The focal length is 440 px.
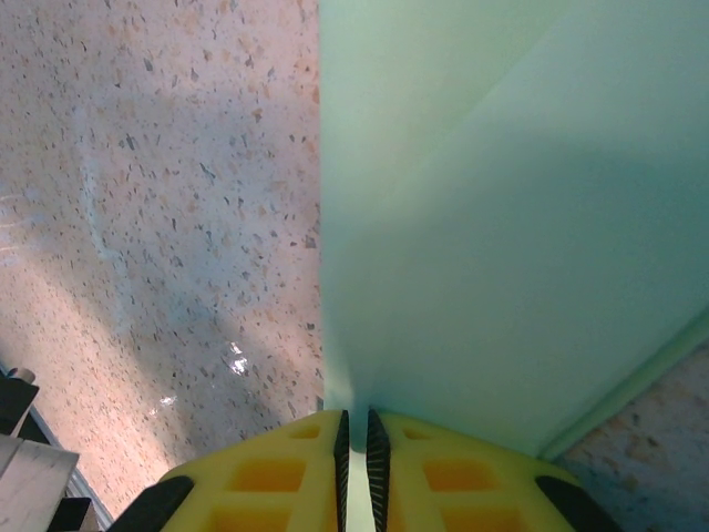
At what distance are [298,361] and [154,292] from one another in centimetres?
7.0

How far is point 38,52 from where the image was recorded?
0.511ft

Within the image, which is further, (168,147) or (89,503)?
(89,503)

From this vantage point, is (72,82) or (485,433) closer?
(485,433)

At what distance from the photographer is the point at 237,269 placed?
0.111 meters

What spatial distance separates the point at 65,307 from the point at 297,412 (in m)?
0.175

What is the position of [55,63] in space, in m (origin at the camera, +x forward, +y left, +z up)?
(0.149, 0.105, 0.072)

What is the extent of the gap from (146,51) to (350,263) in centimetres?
8.1

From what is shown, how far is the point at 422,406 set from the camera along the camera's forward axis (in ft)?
0.277

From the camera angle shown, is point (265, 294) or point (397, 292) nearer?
point (397, 292)

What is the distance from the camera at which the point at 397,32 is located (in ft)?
0.218

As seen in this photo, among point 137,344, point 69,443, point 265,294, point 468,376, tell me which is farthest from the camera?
point 69,443

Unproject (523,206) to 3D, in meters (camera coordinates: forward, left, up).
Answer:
(0.062, -0.024, 0.009)

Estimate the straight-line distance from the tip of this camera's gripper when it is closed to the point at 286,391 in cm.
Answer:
2.8

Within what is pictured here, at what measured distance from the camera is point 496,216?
0.065 m

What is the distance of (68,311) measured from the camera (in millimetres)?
221

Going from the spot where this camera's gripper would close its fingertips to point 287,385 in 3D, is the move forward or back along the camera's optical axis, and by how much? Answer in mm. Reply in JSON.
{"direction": "forward", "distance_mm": 18}

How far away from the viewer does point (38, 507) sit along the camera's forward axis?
0.217ft

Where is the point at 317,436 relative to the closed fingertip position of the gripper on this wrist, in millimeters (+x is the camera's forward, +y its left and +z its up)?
(-16, 8, 5)

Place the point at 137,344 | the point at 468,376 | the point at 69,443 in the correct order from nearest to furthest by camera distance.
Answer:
the point at 468,376
the point at 137,344
the point at 69,443

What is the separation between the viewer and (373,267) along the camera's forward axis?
0.083m

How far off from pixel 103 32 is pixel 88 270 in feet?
0.333

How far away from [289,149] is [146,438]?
0.550ft

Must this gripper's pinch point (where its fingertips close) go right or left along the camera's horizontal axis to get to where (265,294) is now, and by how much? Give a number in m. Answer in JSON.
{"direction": "left", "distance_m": 0.024}

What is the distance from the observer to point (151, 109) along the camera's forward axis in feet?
0.385

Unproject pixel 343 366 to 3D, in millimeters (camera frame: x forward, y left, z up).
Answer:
(96, 3, -21)
